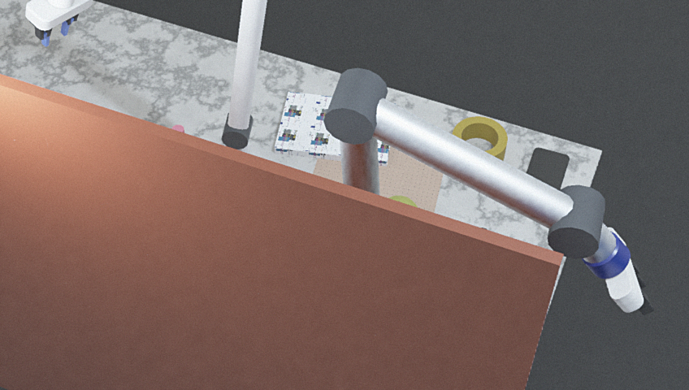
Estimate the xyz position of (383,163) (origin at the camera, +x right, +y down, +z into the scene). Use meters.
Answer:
(0.079, -0.064, 2.234)

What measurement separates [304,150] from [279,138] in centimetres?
6.1

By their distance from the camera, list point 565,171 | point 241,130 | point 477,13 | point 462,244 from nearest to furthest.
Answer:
point 462,244 < point 241,130 < point 565,171 < point 477,13

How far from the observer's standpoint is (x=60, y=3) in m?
1.846

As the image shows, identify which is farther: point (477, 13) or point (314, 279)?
point (477, 13)

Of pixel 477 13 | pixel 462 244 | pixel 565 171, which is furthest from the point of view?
pixel 477 13

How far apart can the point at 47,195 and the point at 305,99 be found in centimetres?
66.6

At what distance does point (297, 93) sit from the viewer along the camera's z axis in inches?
92.16

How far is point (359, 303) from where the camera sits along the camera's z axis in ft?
5.668

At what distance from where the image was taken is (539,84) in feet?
10.903

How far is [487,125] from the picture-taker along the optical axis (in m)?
2.250

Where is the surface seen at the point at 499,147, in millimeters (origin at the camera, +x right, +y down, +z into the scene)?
(314, -96, 2210)

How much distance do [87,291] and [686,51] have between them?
2.147 metres

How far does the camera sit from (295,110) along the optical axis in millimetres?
2309

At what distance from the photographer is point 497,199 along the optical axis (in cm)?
158.6

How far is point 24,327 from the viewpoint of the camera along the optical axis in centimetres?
234.0

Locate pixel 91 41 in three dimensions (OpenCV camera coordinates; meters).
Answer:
(-0.571, -0.345, 2.460)

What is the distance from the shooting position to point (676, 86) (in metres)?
3.319

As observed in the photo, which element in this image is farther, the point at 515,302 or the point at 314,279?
the point at 314,279

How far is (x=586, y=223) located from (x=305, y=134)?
33.02 inches

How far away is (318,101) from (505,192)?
32.71 inches

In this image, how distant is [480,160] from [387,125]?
0.145 meters

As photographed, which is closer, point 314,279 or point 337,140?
point 314,279
